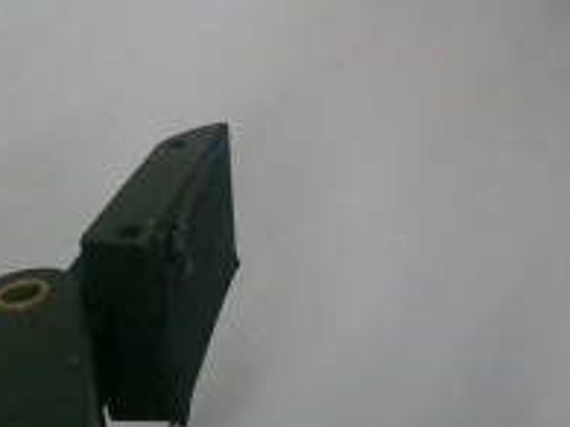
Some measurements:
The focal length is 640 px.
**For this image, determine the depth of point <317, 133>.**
7.4 inches.

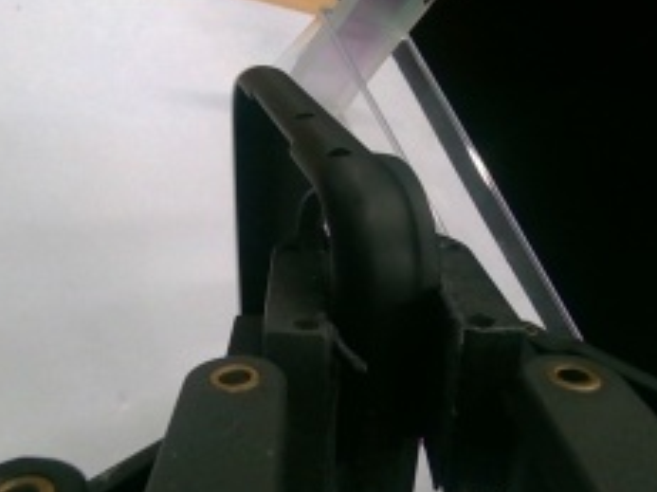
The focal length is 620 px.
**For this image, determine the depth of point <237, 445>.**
2.3 inches.

